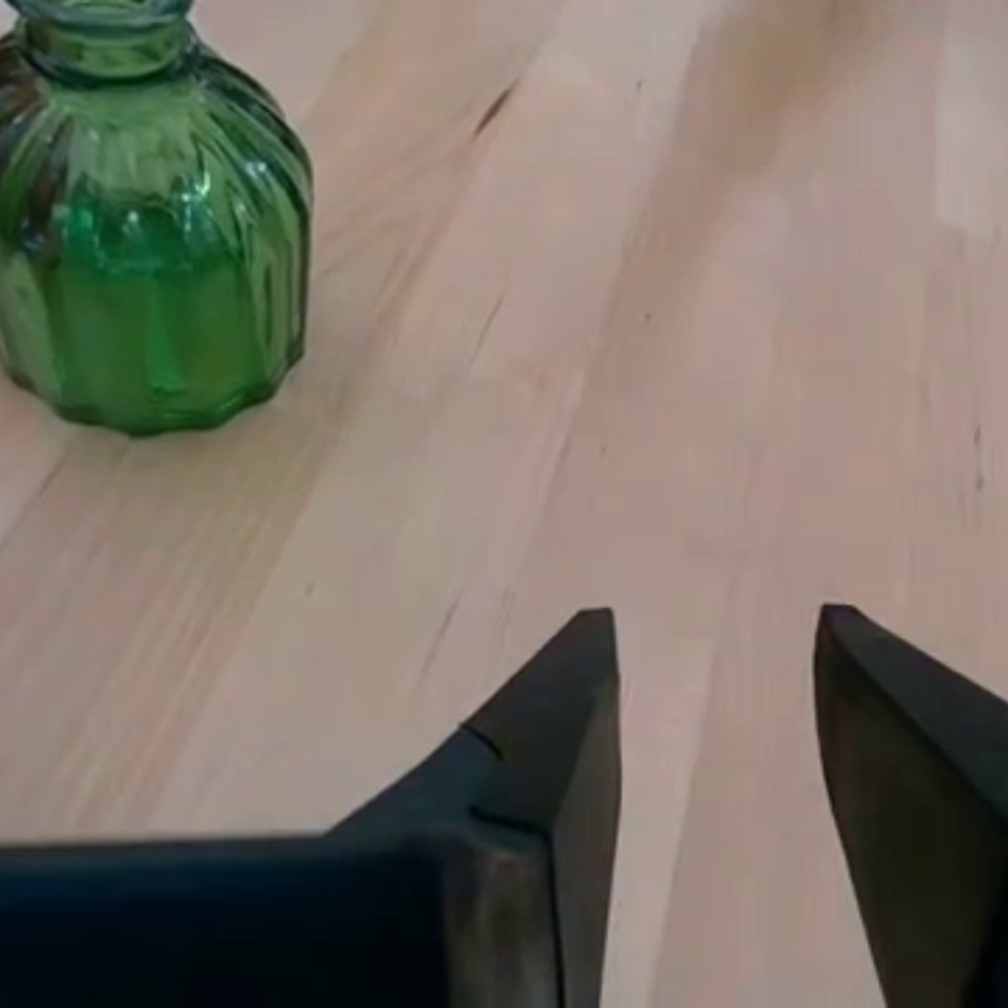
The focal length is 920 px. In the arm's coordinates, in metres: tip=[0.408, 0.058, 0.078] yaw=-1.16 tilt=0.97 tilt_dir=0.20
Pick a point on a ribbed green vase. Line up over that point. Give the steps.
Ribbed green vase: at (127, 239)
Spot straight below the gripper: (551, 827)
Gap right in the image: about -0.090 m
Gap up in the image: about 0.079 m
Image right, in the arm's axes = (cos(yaw), sin(yaw)) = (cos(-1.16), sin(-1.16)) = (0.399, -0.917)
Image up, in the arm's axes = (-sin(yaw), cos(yaw)) = (0.917, 0.399)
Move = gap right * image right + gap up * image up = -0.090 * (0.399, -0.917) + 0.079 * (0.917, 0.399) = (0.037, 0.114) m
New position = tip + move = (0.408, 0.058) + (0.037, 0.114) = (0.445, 0.172) m
Distance to move = sqrt(0.037^2 + 0.114^2) = 0.120 m
Already lined up (within 0.02 m)? 0.120 >= 0.02, so no
